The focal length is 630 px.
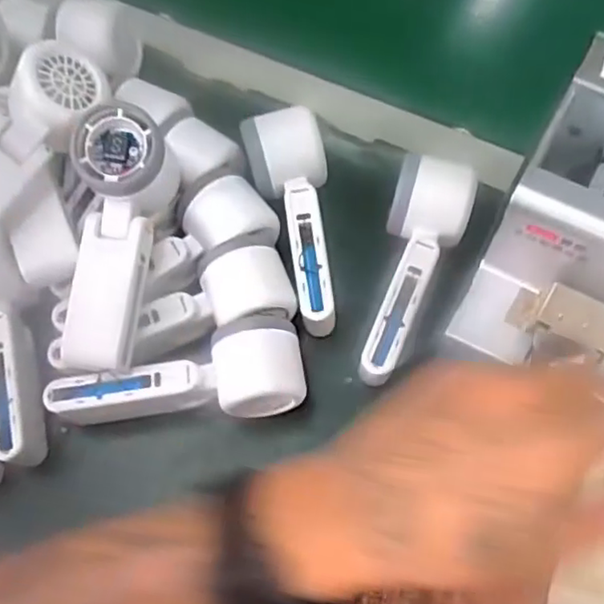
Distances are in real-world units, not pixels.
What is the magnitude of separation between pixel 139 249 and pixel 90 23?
198mm

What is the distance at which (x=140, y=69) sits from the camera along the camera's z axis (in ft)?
1.757

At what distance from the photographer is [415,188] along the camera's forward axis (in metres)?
0.447

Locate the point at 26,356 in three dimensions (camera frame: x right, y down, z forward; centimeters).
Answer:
(-18.4, 3.9, 42.6)

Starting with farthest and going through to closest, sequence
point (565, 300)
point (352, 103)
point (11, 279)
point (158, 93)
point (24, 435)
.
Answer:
point (352, 103), point (158, 93), point (11, 279), point (24, 435), point (565, 300)

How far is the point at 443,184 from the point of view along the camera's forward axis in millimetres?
444

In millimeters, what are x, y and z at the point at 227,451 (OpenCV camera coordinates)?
(-52, 106, 429)

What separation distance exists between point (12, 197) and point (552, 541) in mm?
378

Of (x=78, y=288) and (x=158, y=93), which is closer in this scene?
(x=78, y=288)

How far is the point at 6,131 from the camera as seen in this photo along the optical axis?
1.373 feet

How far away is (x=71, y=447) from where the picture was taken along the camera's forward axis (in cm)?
43.0

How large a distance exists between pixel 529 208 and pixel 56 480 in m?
0.345

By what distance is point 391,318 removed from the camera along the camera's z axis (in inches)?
16.41

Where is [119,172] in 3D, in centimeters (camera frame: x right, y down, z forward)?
(-11.3, -7.7, 41.3)

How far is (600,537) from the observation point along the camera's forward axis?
377 mm

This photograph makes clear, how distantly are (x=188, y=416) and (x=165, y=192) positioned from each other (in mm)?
155

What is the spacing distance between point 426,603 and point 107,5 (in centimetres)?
47.8

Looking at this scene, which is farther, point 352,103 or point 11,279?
point 352,103

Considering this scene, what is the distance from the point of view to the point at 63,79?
42.9 centimetres

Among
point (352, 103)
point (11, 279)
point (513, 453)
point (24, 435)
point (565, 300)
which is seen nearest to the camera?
point (513, 453)

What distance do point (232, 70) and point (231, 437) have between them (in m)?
0.297

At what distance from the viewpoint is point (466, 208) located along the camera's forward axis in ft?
1.450

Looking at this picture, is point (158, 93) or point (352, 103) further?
point (352, 103)
